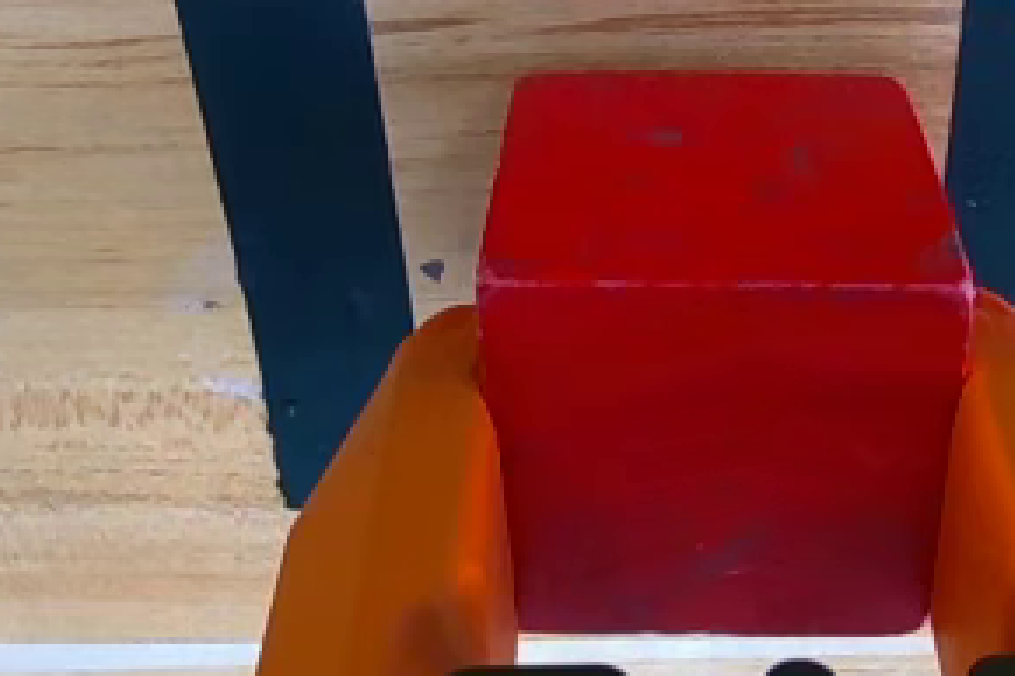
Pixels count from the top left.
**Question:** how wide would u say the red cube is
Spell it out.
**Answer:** Four centimetres.

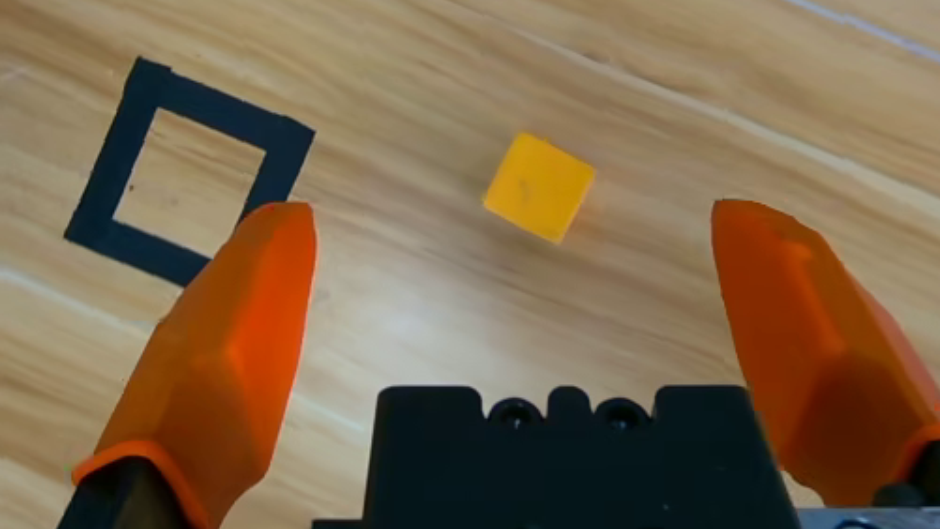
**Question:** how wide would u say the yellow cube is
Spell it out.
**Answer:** Four centimetres.

